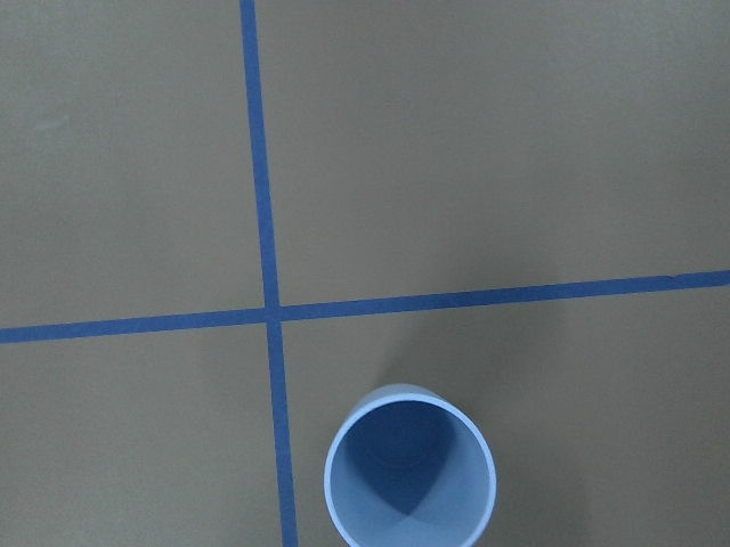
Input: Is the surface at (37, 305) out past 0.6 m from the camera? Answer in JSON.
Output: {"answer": false}
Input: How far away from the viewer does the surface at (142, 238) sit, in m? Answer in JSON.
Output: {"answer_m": 0.358}
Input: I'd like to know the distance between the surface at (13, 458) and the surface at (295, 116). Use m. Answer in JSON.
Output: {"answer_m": 0.298}
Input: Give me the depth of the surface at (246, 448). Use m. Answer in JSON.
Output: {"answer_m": 0.352}
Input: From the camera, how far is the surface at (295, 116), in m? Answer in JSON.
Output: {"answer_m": 0.359}
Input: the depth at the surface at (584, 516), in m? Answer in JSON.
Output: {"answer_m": 0.347}
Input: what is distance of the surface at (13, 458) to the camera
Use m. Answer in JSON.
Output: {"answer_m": 0.353}
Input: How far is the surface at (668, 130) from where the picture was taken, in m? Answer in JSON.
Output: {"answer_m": 0.356}
